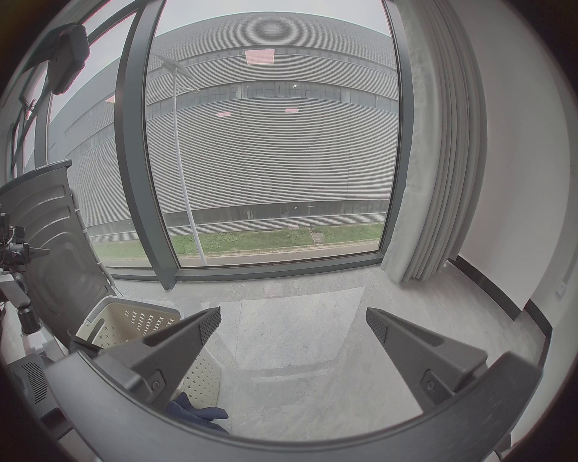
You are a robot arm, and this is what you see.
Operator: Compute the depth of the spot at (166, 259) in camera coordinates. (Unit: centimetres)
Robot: 79.2 centimetres
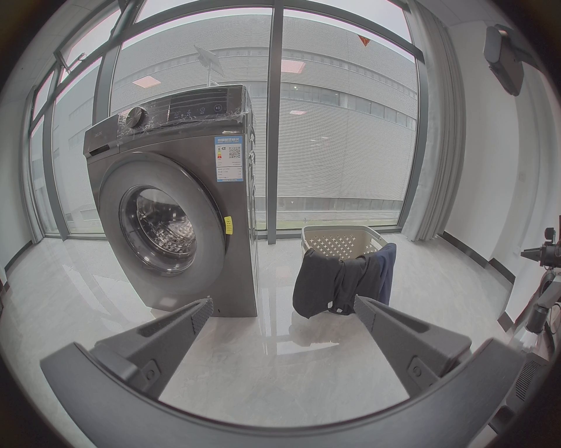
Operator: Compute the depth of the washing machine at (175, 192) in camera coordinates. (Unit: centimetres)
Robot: 32.6 centimetres
